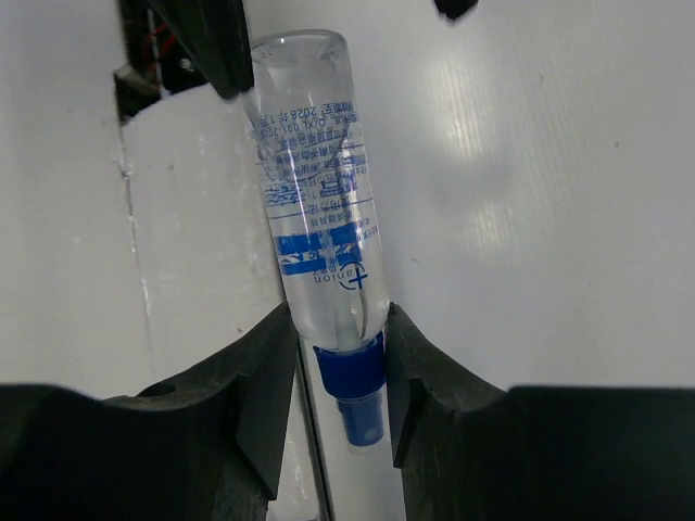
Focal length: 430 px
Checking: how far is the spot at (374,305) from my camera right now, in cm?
13 centimeters.
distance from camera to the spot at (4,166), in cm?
47 centimeters.
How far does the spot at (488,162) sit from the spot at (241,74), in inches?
11 inches.
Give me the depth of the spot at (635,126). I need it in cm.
32 centimeters.
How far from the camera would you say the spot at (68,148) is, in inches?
18 inches.
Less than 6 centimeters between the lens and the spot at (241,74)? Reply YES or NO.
NO.
